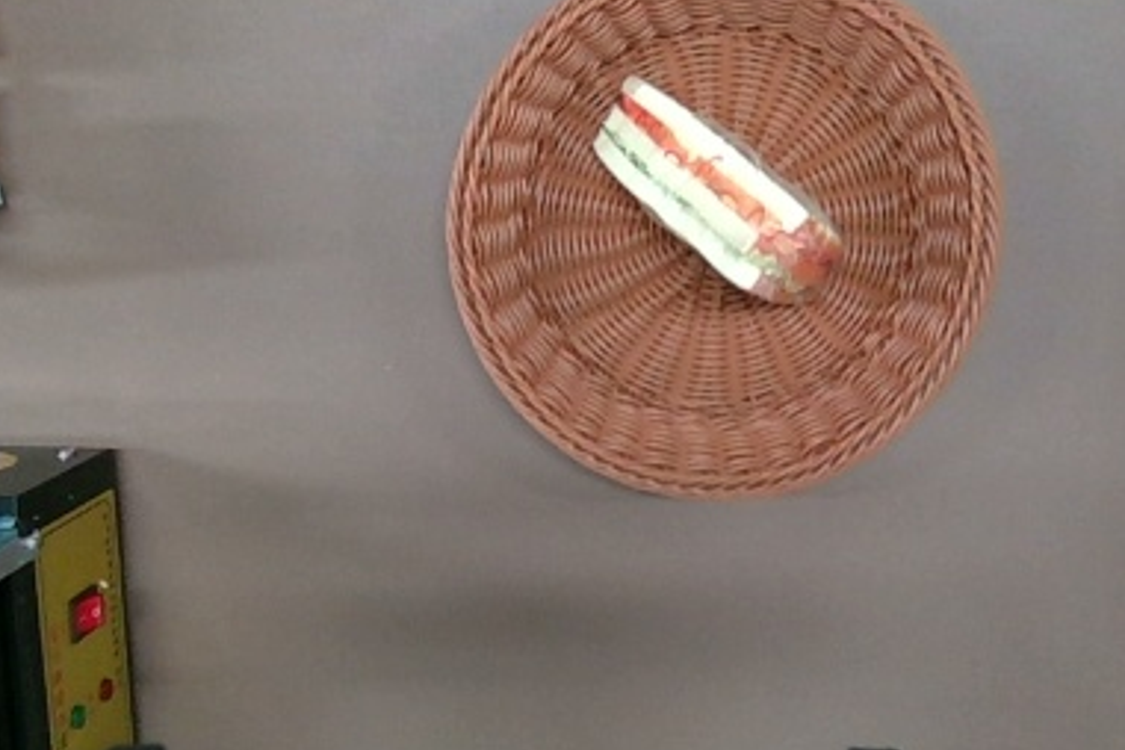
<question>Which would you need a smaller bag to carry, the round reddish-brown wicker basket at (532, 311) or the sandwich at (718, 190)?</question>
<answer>the sandwich</answer>
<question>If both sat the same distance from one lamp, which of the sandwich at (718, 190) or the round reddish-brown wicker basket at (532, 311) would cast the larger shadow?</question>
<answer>the round reddish-brown wicker basket</answer>
